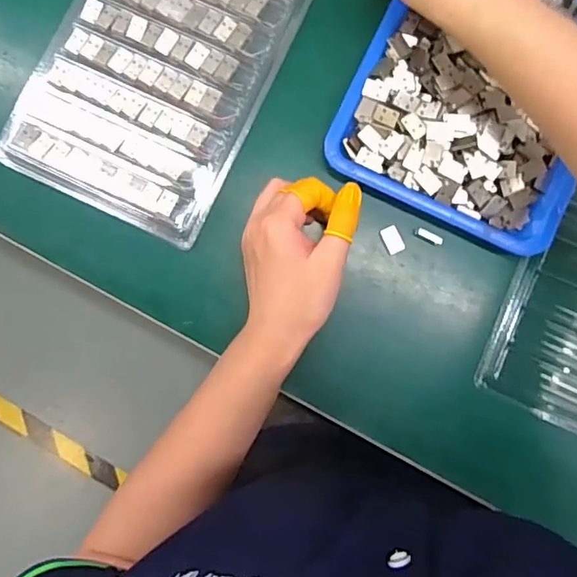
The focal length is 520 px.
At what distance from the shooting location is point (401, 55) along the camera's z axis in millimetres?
364

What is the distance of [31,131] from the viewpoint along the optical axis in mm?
374

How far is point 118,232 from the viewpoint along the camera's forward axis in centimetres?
40.2

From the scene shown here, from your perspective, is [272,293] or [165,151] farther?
[165,151]

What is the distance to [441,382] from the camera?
398 mm

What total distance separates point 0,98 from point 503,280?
0.419 m

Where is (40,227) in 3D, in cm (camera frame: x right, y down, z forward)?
(-19.4, -4.9, 40.0)

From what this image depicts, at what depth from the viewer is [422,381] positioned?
399mm

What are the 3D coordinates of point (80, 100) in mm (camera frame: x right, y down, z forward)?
(-157, -142, 374)

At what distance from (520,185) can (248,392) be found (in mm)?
241

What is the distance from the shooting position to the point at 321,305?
344mm

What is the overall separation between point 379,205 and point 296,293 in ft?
0.342

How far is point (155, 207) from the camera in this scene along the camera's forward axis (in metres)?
0.380

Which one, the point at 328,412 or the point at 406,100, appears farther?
the point at 328,412

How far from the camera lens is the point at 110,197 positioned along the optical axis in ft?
1.244

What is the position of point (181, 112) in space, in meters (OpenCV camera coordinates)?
(-0.081, -0.134, 0.378)

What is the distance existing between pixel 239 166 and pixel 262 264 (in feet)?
0.305

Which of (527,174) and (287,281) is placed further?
(527,174)

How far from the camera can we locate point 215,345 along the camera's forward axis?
1.302ft

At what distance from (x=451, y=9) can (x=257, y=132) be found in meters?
0.162

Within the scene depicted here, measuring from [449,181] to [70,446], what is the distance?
3.504ft
